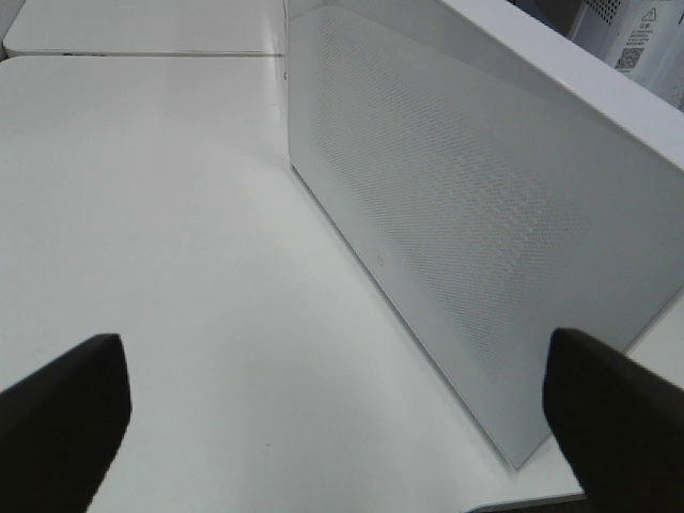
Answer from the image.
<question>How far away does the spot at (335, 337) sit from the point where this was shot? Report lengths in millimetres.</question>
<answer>422 millimetres.</answer>
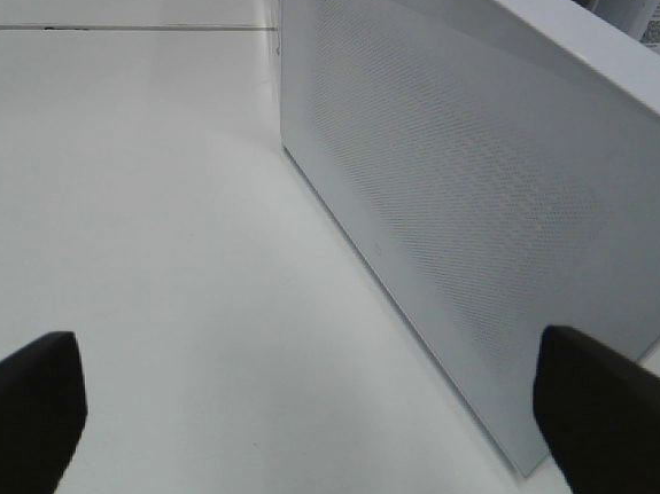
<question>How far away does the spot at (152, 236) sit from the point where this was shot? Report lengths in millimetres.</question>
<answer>463 millimetres.</answer>
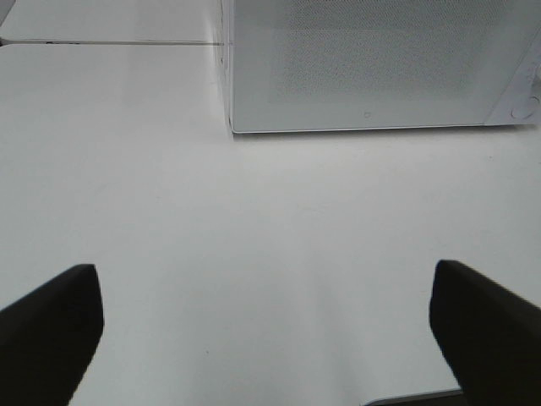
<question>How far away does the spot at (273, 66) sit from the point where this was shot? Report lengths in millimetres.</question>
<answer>457 millimetres.</answer>
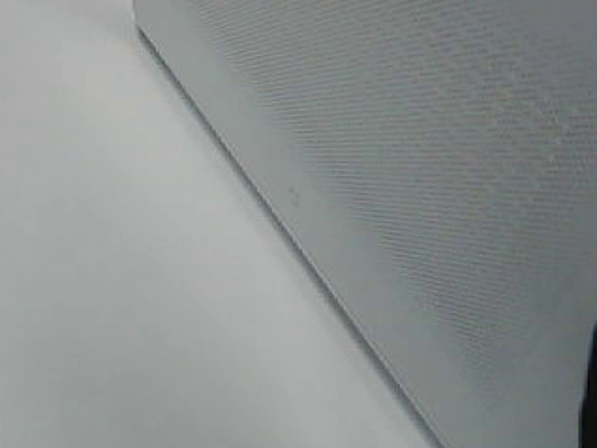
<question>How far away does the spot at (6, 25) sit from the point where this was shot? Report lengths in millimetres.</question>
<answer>531 millimetres.</answer>
